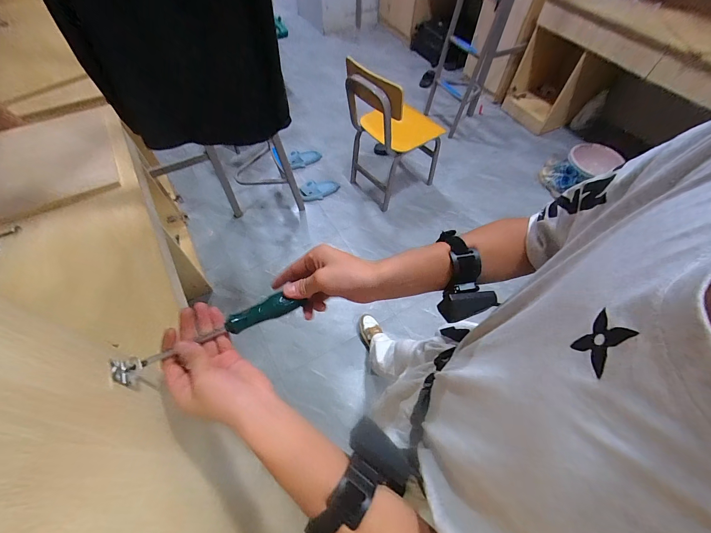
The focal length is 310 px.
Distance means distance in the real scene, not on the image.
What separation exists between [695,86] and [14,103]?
2.840 m

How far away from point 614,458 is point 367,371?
4.055 feet

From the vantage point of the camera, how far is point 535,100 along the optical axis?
2.083 meters

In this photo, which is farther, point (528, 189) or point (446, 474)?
point (528, 189)

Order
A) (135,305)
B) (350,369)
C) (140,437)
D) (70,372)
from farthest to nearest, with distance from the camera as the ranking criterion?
(350,369), (135,305), (140,437), (70,372)

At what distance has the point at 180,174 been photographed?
174.7 centimetres

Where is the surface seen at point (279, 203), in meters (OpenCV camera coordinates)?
(-0.442, -0.368, 1.800)

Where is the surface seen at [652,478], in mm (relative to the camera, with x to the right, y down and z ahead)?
(131, 94, 135)

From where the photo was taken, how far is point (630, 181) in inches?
10.41

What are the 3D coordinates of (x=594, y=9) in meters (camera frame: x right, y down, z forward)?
(1.264, -1.360, 1.626)

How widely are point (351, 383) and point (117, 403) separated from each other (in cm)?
110.0

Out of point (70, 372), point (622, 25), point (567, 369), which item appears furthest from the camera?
point (622, 25)

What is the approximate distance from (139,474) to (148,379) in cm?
11.2

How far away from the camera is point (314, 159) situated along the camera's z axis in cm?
199.1

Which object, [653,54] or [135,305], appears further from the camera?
[653,54]

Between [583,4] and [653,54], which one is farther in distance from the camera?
[583,4]

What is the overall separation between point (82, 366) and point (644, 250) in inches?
17.21

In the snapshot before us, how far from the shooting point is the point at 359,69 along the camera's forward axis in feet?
4.351

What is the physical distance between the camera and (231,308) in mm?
1489

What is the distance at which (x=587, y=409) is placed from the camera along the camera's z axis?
0.576 ft

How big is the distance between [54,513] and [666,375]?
0.345 meters

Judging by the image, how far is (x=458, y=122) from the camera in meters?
2.127

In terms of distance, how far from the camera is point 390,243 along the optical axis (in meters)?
1.687
